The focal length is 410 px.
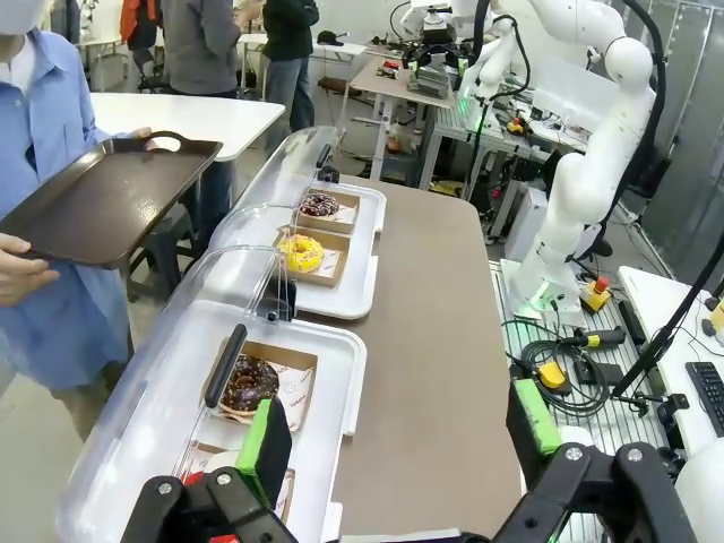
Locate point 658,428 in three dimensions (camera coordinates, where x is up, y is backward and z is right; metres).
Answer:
(-0.358, -0.744, 0.706)

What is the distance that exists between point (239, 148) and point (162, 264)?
2.521 ft

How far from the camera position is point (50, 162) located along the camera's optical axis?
510mm

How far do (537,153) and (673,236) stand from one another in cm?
177.6

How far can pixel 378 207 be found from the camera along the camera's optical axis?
3.183ft

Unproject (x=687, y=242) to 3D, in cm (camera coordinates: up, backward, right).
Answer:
(29.2, -269.5, 276.7)

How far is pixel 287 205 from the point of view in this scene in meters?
0.640

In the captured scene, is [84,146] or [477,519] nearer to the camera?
[477,519]

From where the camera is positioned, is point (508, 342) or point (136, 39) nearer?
point (508, 342)

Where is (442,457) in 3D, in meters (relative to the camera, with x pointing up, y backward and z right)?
(-0.252, -0.528, 0.114)

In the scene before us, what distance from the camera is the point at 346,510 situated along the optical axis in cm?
45.1

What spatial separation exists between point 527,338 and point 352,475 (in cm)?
63.4

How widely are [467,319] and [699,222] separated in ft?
10.474

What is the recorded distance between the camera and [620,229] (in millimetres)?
3420

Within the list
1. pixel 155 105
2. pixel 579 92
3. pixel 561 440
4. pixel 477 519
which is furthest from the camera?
pixel 579 92

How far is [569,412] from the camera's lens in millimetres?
759

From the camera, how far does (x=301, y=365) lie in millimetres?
594

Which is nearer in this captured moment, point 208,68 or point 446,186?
point 208,68

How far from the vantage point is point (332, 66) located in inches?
164.66

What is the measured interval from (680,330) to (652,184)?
84.08 inches

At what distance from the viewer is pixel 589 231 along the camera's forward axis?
6.960ft

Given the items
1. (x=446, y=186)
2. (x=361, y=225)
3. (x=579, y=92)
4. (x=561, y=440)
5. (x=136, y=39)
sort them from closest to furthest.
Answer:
(x=561, y=440) < (x=361, y=225) < (x=579, y=92) < (x=446, y=186) < (x=136, y=39)

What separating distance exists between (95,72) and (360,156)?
4426 mm
